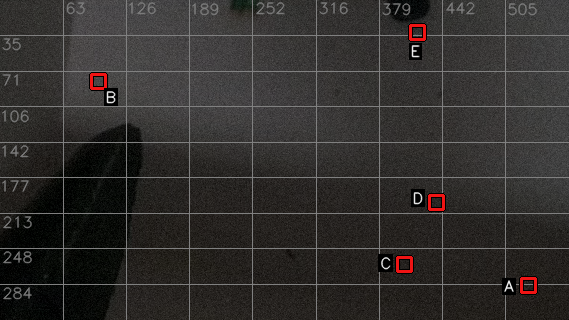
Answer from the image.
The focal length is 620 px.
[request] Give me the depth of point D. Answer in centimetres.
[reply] 34.8 centimeters.
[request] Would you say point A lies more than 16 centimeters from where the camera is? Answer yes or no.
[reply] Yes.
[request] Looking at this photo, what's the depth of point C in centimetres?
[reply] 35.0 centimeters.
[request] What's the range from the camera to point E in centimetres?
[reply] 34.1 centimeters.
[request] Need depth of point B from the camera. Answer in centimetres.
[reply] 35.3 centimeters.
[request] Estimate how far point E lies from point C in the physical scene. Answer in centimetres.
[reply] 13.1 centimeters.
